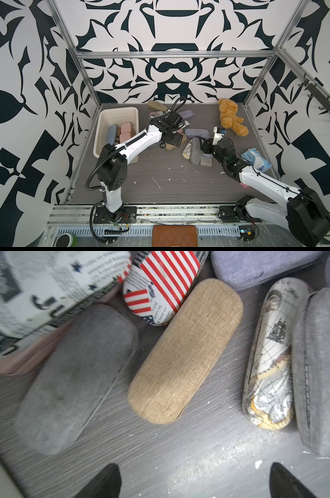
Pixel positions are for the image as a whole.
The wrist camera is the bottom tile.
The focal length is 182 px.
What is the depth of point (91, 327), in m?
0.165
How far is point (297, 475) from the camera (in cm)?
23.5
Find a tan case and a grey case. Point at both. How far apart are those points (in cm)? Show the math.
Tan case: pixel (185, 351), depth ≈ 17.7 cm
Grey case: pixel (77, 379), depth ≈ 16.4 cm
Gap across the image ≈ 10.1 cm
Depth gap = 17.7 − 16.4 = 1.3 cm
Total distance = √(gap across the image² + depth gap²) = √(10.1² + 1.3²) = 10.2 cm
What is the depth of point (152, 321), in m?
0.186
